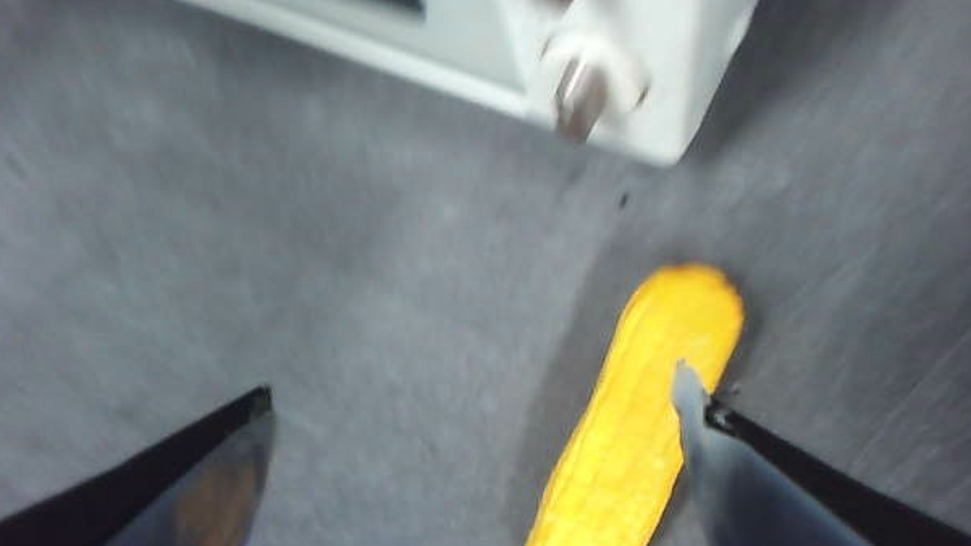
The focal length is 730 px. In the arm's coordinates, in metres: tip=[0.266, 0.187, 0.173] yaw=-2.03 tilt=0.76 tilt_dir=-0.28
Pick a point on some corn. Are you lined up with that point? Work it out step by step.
Corn: at (632, 446)
Going straight down, the gripper lands at: (547, 481)
Gap right in the image ≈ 0.031 m
Gap up in the image ≈ 0.009 m
Image right, in the arm's axes = (cos(yaw), sin(yaw)) = (cos(-2.03), sin(-2.03)) = (-0.443, -0.896)
Image up, in the arm's axes = (-sin(yaw), cos(yaw)) = (0.896, -0.443)
Move = gap right · image right + gap up · image up = 0.031 · (-0.443, -0.896) + 0.009 · (0.896, -0.443) = (-0.006, -0.032) m
Goal = tip + move = (0.266, 0.187) + (-0.006, -0.032) = (0.260, 0.155) m
Length of the move = √((-0.006)² + (-0.032)²) = 0.033 m
Lined up (within 0.02 m)? 0.033 ≥ 0.02, so no
